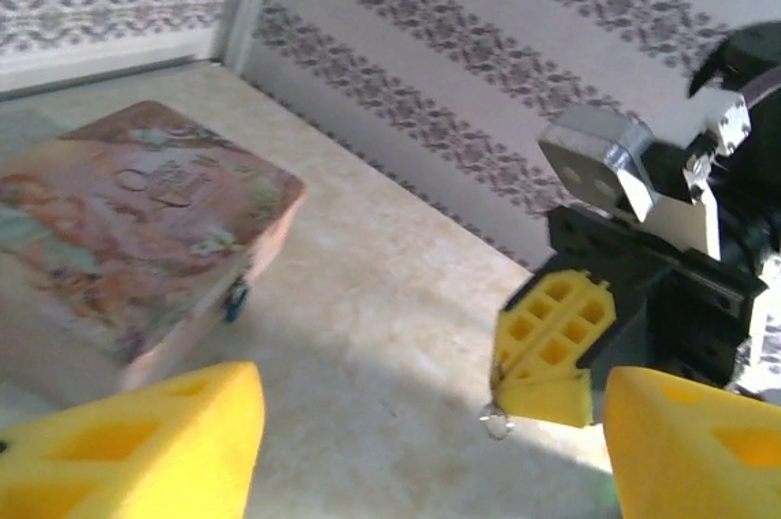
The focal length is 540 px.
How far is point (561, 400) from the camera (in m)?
0.21
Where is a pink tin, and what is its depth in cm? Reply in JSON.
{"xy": [125, 234], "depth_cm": 38.0}
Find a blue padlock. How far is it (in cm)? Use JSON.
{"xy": [235, 298], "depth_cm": 43.3}
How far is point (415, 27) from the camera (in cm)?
74.3
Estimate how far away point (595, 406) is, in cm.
21.5
